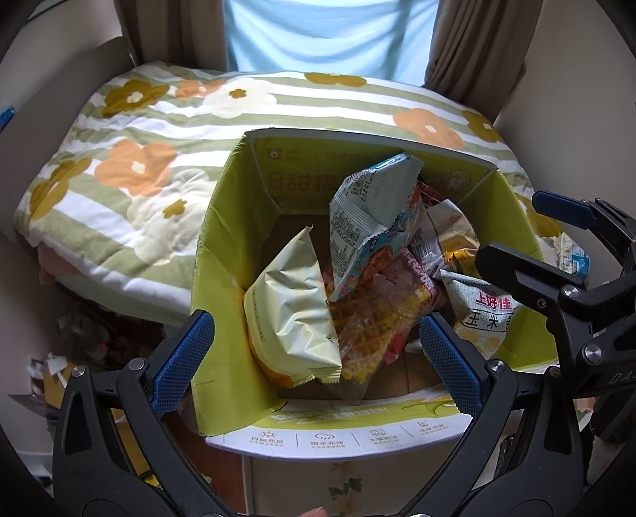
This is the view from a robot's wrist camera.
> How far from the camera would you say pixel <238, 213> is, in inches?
~8.4 in.
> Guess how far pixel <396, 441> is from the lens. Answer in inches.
~4.3 in.
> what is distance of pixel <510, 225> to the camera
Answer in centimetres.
~22.1 cm.
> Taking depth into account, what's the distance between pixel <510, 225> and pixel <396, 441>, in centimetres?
~25.5 cm.
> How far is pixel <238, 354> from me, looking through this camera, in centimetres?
~16.1 cm.
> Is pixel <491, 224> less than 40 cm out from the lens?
Yes.
